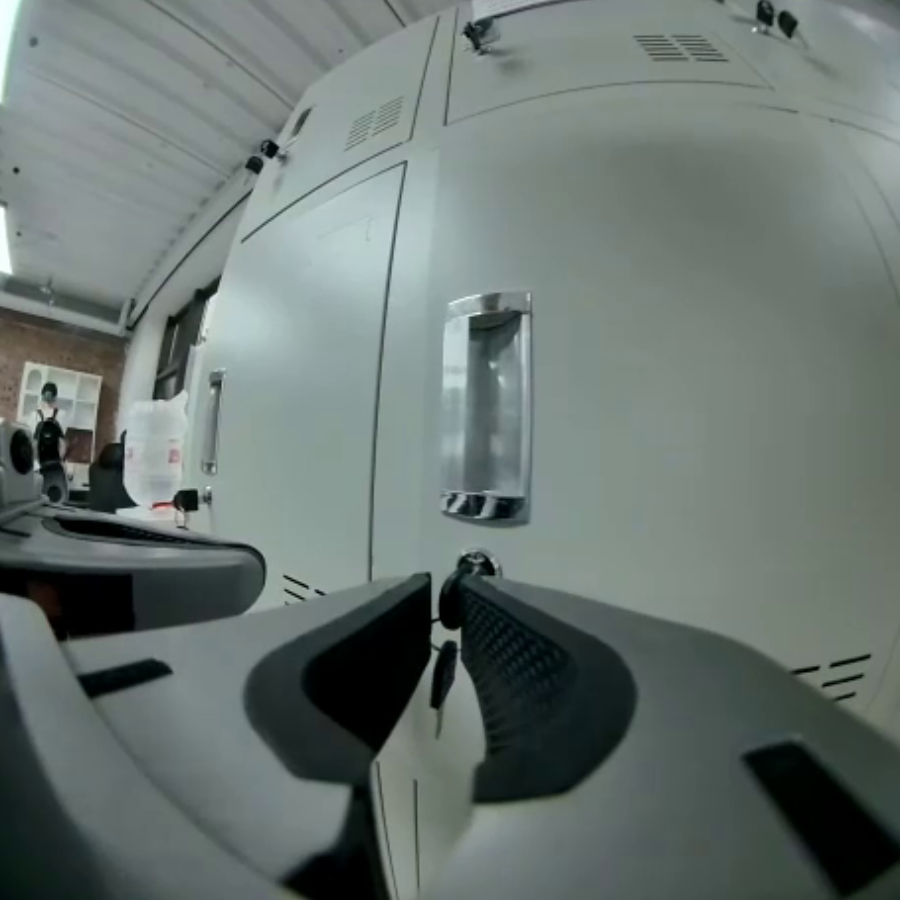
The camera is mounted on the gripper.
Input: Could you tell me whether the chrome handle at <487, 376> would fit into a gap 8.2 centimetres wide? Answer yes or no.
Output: Yes
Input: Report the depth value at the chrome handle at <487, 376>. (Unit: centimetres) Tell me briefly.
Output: The z-distance from the camera to the chrome handle at <487, 376> is 14.1 centimetres.
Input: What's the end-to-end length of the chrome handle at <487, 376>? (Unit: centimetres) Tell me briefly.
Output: Tip to tip, the chrome handle at <487, 376> measures about 11.1 centimetres.
